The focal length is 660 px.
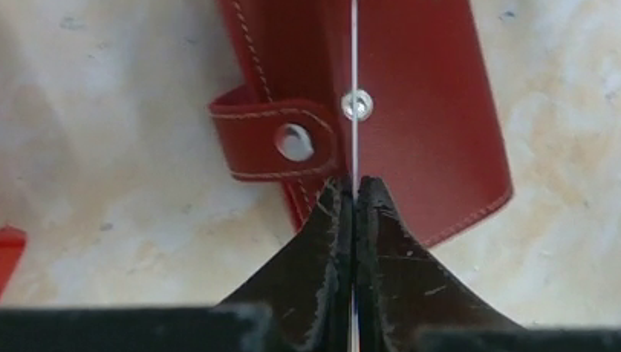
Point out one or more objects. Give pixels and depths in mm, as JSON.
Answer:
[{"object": "card holder", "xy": [433, 48], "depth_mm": 190}]

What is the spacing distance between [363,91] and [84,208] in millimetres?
82

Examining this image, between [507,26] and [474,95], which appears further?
[507,26]

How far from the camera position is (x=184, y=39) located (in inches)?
7.20

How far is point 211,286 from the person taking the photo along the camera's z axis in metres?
0.203

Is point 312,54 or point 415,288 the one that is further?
point 312,54

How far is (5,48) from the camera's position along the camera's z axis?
16.7 cm

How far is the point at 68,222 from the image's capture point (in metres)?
0.182

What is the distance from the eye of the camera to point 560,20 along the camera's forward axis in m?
0.233

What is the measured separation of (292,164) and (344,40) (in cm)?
3.8

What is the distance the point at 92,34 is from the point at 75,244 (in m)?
0.056

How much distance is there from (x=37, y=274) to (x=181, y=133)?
0.052m

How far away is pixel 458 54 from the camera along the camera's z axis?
0.194 metres

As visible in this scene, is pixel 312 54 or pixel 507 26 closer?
pixel 312 54

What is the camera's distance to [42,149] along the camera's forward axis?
176 millimetres

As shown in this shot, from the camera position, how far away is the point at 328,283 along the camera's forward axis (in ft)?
0.290

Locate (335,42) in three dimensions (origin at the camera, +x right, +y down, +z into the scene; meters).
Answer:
(0.007, -0.037, 0.178)

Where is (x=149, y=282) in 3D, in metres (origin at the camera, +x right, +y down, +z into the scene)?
(-0.045, 0.030, 0.195)
